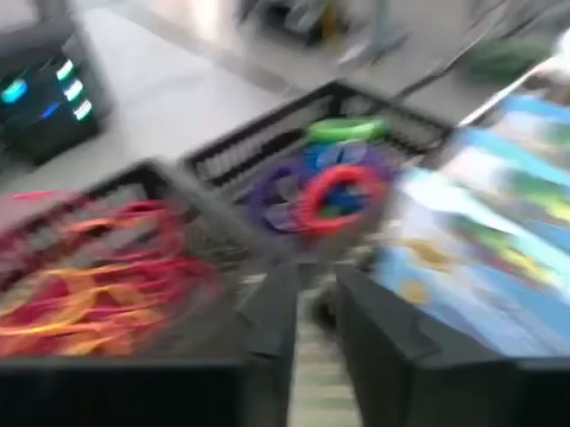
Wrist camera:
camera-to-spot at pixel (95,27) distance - 11.5 ft
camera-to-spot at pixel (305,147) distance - 0.9 ft
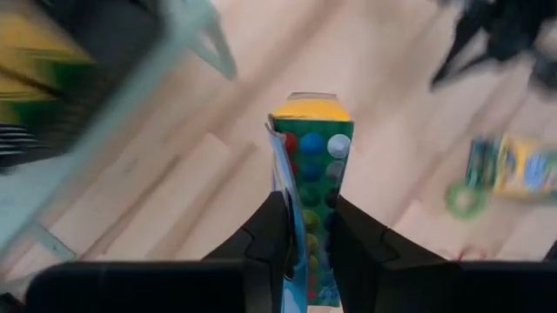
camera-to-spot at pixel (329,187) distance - 0.3 ft
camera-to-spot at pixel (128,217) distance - 1.2 ft
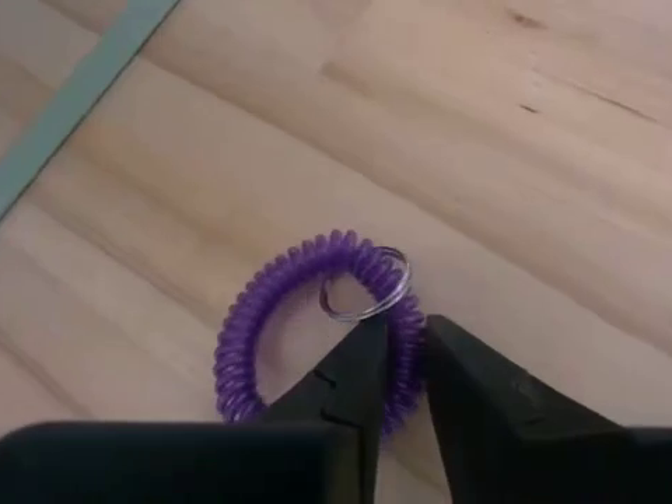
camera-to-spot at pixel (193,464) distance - 0.1 ft
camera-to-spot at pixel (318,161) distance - 0.4 ft
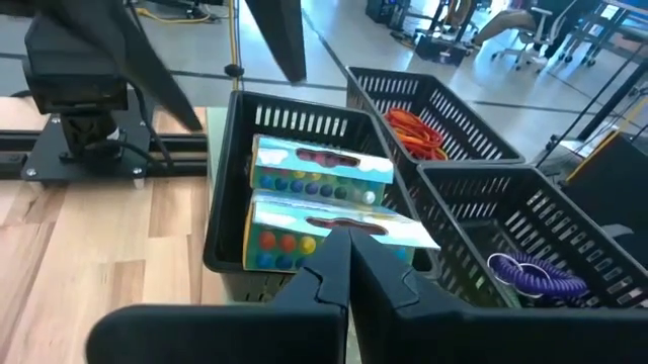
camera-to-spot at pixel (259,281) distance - 0.5 ft
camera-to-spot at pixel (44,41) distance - 1.0 ft
